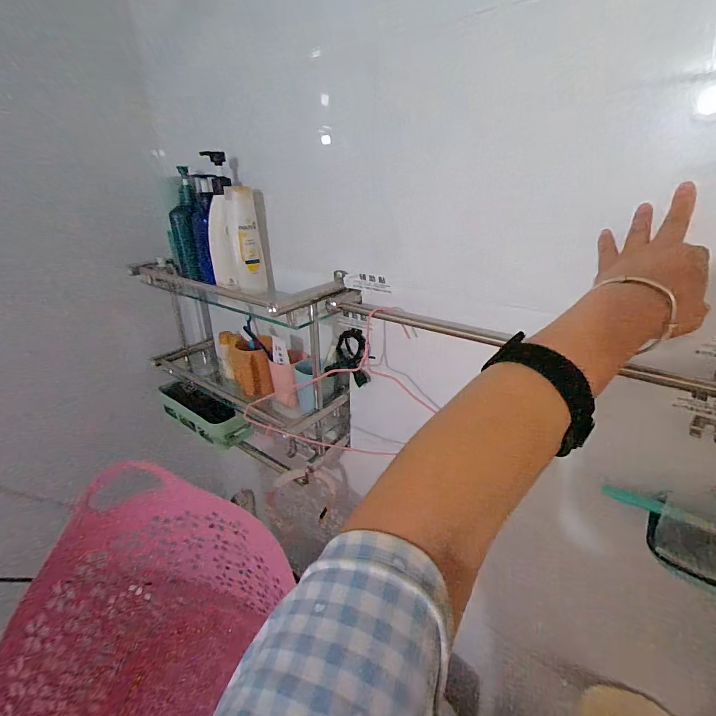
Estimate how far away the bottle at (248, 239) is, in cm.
65.5
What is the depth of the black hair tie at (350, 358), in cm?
65.8
